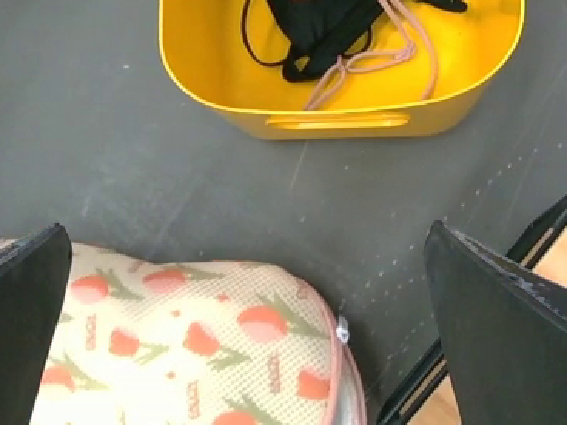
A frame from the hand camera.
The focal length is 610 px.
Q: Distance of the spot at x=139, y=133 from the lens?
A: around 18.6 in
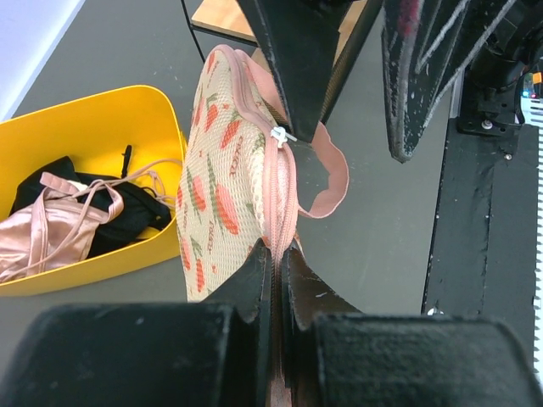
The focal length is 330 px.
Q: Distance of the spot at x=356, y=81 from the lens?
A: around 20.1 in
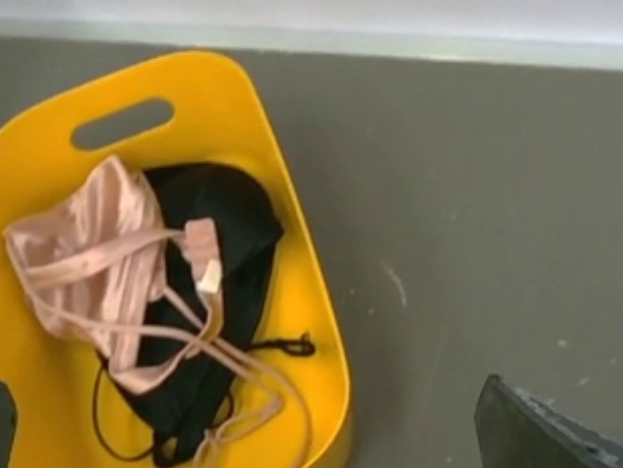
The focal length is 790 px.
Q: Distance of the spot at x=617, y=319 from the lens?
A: around 21.1 in
